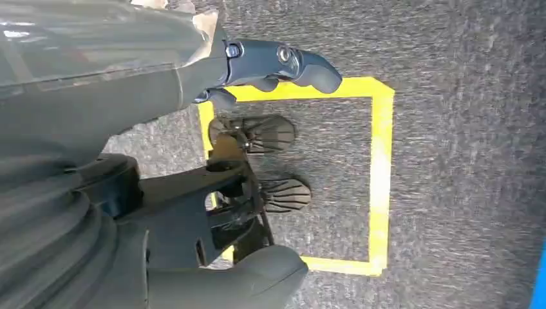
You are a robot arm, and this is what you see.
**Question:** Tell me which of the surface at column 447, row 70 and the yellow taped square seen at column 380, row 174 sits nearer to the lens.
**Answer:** The surface at column 447, row 70.

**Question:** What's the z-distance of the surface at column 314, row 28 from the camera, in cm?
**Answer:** Approximately 28.3 cm.

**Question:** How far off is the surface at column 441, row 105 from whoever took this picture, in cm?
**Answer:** Approximately 26.9 cm.

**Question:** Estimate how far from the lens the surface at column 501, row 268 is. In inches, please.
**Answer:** Approximately 11.5 in.

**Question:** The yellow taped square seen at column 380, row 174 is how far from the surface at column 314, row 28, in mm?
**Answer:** Approximately 171 mm.

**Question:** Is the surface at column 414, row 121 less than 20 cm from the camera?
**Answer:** Nope.

